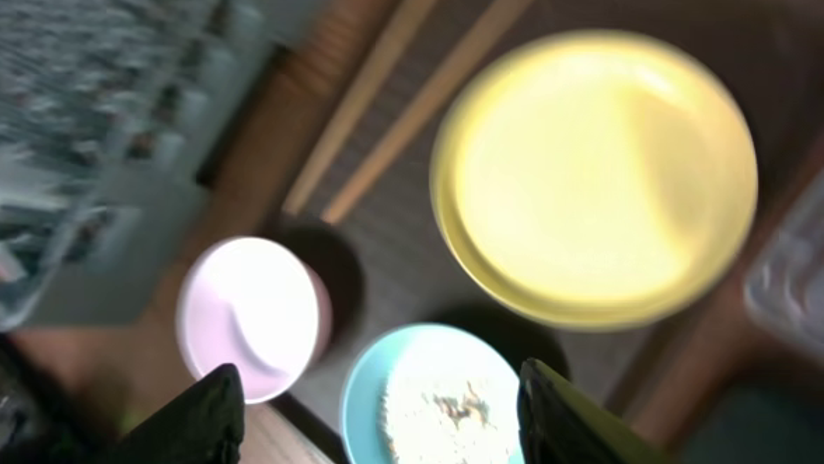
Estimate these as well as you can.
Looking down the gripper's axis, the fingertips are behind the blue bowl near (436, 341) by 17 centimetres.
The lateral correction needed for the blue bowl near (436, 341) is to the right.
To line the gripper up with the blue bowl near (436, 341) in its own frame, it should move 4 centimetres right and 12 centimetres down.
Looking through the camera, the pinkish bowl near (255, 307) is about 38 centimetres away.
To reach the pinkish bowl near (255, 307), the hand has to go left.
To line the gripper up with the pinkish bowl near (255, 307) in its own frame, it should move 10 centimetres left and 14 centimetres down.
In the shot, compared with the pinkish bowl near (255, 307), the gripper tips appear lower.
